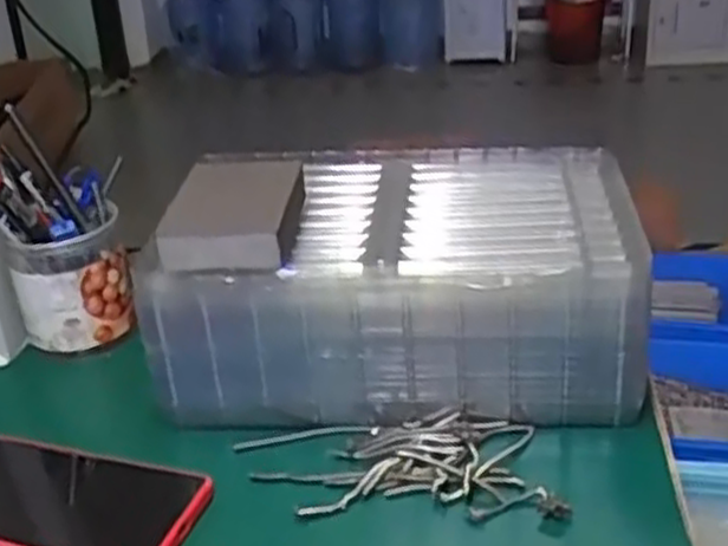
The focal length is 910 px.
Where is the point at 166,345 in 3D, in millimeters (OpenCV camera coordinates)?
(-111, 41, 507)

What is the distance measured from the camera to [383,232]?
1.682 ft

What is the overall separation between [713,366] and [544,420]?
1106 millimetres

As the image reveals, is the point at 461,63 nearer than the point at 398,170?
No

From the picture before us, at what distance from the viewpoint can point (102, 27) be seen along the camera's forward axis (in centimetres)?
262.1

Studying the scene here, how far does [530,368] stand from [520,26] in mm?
2072

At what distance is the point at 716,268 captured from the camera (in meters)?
1.766

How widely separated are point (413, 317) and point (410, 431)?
7.1 cm

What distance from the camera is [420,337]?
49.2 centimetres

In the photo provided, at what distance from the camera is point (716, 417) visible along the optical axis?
1.439m

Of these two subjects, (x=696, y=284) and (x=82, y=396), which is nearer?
(x=82, y=396)

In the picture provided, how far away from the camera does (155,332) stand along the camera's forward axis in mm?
502

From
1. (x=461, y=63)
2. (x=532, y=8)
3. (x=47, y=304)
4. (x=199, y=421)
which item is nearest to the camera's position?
(x=199, y=421)

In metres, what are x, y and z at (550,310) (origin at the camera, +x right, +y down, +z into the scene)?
(0.096, 0.019, 0.475)

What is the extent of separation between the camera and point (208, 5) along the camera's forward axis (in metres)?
2.510

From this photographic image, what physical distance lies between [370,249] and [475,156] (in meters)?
0.141

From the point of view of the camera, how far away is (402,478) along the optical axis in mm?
486

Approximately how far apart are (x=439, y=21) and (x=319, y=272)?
77.66 inches

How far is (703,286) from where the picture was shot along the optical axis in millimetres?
1782

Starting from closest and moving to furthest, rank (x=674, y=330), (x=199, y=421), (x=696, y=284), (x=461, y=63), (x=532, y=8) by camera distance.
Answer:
(x=199, y=421), (x=674, y=330), (x=696, y=284), (x=532, y=8), (x=461, y=63)

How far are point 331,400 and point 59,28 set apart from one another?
7.893 ft

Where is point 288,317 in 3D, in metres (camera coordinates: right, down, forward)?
(-0.040, 0.024, 0.491)

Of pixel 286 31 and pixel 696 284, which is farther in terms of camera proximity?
pixel 286 31
